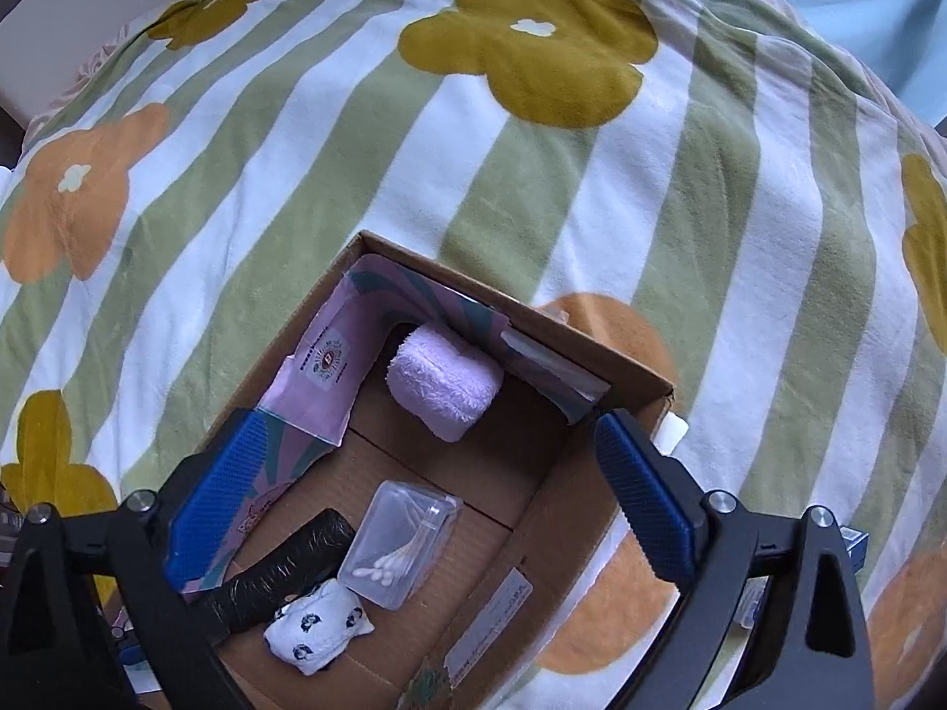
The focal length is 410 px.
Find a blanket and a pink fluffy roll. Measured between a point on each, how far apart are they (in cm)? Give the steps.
Blanket: at (593, 126), depth ≈ 27.5 cm
Pink fluffy roll: at (439, 378), depth ≈ 18.9 cm
Offset across the image ≈ 20.8 cm
Depth offset = 27.5 - 18.9 = 8.6 cm
Total distance = √(offset across the image² + depth offset²) = √(20.8² + 8.6²) = 22.5 cm
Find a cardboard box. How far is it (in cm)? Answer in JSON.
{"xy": [540, 505], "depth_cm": 19.1}
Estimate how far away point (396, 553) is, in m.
0.149
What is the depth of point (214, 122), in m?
0.356
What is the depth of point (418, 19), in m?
0.368
